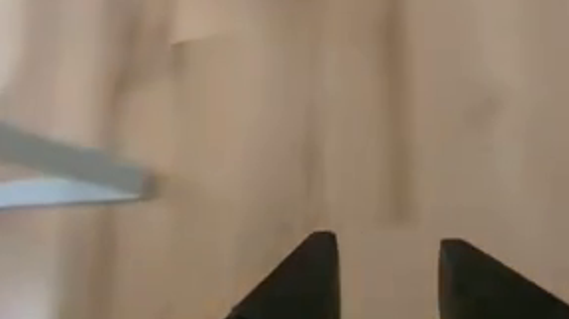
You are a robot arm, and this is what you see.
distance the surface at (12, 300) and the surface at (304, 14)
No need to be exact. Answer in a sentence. The vector from the surface at (12, 300) to the surface at (304, 14) has a length of 9 in.
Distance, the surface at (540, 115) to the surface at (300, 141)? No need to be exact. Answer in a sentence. The direct distance between the surface at (540, 115) and the surface at (300, 141) works out to 4 in.
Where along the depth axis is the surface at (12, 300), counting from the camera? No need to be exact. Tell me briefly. The depth of the surface at (12, 300) is 14 in.
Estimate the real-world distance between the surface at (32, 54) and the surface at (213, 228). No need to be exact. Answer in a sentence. Going straight from the surface at (32, 54) to the surface at (213, 228) covers 8 in.
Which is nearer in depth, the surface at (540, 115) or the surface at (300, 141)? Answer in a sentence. Measured from the camera, the closer of the surface at (540, 115) and the surface at (300, 141) is the surface at (540, 115).
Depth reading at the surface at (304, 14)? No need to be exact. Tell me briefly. The surface at (304, 14) is at a depth of 12 in.
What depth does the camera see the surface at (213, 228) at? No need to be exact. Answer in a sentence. The image puts the surface at (213, 228) at a depth of 12 in.
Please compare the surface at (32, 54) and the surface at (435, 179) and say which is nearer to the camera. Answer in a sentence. The surface at (32, 54) and the surface at (435, 179) differ in depth, and the closer of them is the surface at (435, 179).
